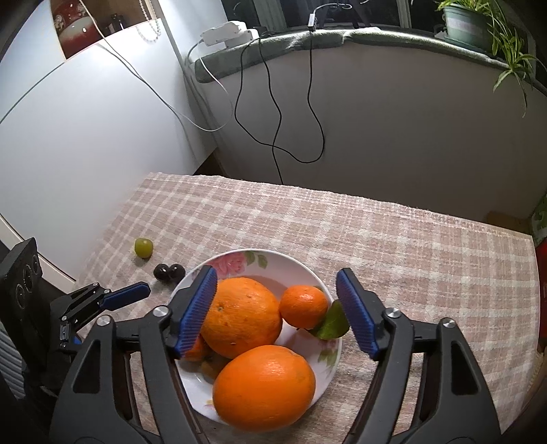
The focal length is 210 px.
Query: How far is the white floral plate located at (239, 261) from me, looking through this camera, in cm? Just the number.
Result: 21.3
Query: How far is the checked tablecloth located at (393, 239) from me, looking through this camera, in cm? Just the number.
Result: 21.2
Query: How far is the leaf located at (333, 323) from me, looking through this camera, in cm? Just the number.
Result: 13.4
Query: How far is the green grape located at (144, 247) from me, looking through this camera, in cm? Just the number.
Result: 27.5
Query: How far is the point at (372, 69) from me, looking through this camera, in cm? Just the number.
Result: 31.7
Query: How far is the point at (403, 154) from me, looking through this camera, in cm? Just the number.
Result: 43.7
